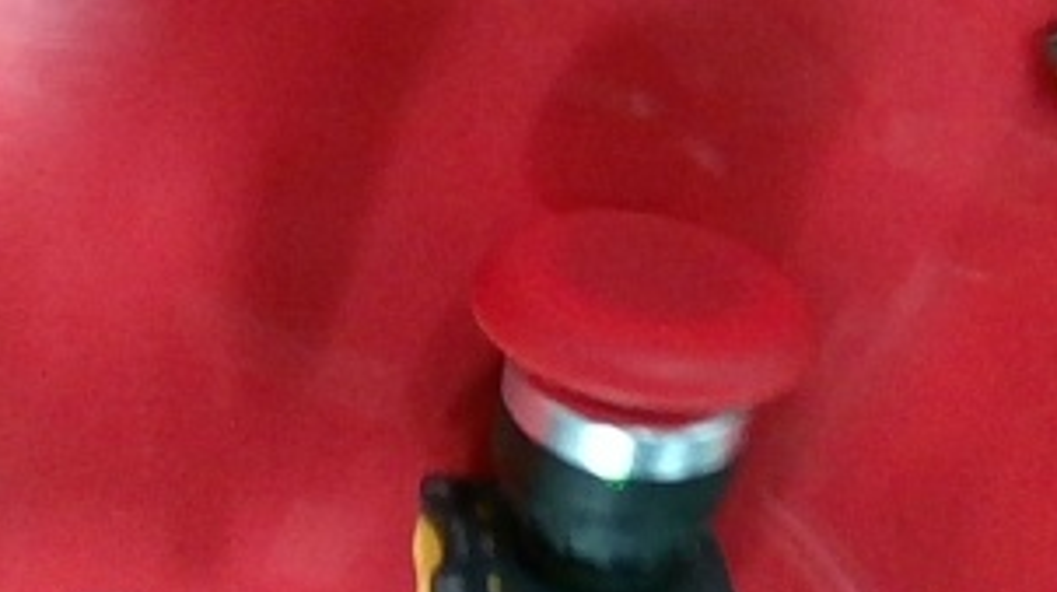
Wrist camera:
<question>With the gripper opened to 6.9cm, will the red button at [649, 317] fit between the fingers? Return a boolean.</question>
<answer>True</answer>
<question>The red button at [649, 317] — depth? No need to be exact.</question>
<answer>Its depth is about 15cm.</answer>
